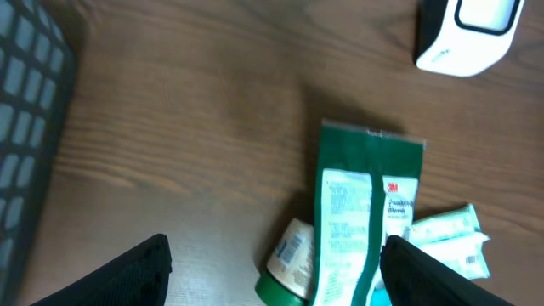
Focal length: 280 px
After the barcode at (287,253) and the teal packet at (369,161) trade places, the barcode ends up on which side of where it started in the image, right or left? Right.
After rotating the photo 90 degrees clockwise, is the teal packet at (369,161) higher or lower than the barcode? Lower.
